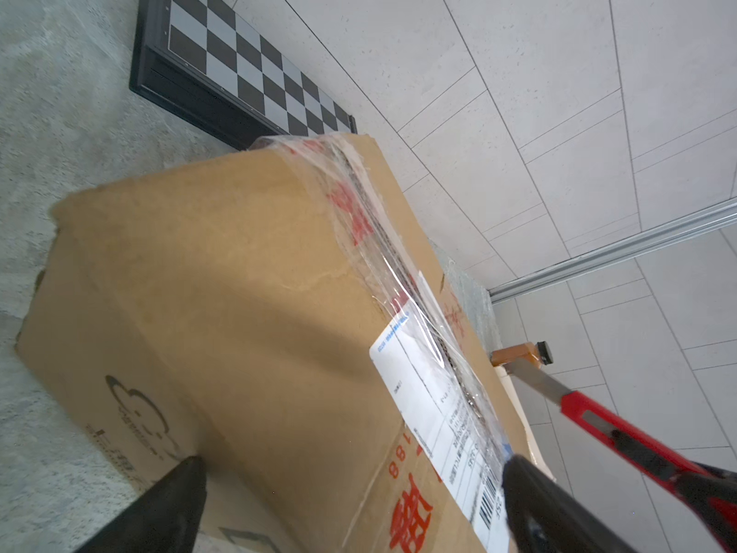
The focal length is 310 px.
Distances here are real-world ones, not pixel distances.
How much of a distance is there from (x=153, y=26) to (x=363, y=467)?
11.96 inches

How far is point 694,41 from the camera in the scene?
40.2cm

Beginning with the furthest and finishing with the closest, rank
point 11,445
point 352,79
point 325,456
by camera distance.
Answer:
point 352,79 → point 11,445 → point 325,456

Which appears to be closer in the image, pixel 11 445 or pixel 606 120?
pixel 11 445

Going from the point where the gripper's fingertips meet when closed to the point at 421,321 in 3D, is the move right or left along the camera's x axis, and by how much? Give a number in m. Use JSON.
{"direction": "right", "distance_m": 0.034}

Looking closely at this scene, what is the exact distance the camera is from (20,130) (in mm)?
171

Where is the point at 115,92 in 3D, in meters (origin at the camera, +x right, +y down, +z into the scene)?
(-0.186, -0.126, 0.224)

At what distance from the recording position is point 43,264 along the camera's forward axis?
156 mm

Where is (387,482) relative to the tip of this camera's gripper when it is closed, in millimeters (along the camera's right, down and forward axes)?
(13, 15, 20)

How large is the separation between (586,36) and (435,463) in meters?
0.477

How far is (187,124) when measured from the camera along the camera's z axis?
0.865 feet

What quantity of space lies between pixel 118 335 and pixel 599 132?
24.73 inches

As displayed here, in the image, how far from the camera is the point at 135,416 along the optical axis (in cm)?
9.5

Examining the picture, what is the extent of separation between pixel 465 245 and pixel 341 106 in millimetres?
414

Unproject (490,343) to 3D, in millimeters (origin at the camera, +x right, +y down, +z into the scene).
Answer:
(270, 143, 698)

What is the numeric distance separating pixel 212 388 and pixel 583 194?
70.9 cm

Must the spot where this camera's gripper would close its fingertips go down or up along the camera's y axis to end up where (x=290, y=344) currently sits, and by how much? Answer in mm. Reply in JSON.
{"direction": "up", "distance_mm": 36}

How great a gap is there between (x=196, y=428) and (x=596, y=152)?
649mm

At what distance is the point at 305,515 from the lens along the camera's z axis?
0.269 ft

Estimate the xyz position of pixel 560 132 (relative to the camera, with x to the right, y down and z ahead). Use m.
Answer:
(0.288, -0.201, 0.495)

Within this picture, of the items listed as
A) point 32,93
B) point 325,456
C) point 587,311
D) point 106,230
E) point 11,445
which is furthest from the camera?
point 587,311

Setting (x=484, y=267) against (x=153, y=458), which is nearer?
(x=153, y=458)

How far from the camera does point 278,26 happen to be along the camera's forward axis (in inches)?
13.90

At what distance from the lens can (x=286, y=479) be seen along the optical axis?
0.268 feet

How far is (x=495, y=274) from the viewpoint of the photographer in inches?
32.42

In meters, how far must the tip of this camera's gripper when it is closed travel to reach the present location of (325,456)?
0.009
